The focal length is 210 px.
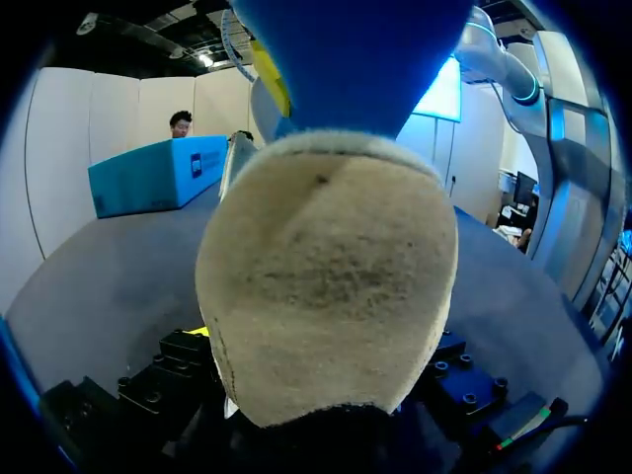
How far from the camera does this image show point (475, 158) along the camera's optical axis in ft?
6.03

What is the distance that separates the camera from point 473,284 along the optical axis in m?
0.18

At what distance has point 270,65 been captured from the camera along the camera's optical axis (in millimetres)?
66

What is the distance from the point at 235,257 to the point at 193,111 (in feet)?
10.02

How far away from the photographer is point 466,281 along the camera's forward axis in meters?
0.18

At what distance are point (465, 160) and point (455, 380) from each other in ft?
9.01

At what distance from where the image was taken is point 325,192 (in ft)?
0.14

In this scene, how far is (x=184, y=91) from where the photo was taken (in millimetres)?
1765

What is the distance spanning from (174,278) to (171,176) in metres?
0.25

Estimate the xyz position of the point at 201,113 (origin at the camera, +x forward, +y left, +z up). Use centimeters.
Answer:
(202.6, 144.3, 165.6)

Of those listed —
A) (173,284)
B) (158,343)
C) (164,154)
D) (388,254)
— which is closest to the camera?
(388,254)

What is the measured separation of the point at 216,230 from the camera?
47 millimetres

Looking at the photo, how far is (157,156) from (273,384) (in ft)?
1.39

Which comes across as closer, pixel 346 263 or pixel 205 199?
pixel 346 263

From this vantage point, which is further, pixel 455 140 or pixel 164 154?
pixel 455 140

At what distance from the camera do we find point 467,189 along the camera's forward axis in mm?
2026

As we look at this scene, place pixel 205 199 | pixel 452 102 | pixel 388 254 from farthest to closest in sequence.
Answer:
1. pixel 452 102
2. pixel 205 199
3. pixel 388 254

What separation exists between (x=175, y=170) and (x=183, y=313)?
305 millimetres

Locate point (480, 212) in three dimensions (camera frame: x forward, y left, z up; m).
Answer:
(2.129, -2.228, 0.389)

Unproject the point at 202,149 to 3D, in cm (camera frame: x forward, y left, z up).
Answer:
(43.1, 27.7, 23.0)

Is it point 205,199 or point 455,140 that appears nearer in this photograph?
point 205,199

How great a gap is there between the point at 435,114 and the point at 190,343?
5.910 ft

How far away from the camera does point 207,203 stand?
376 mm
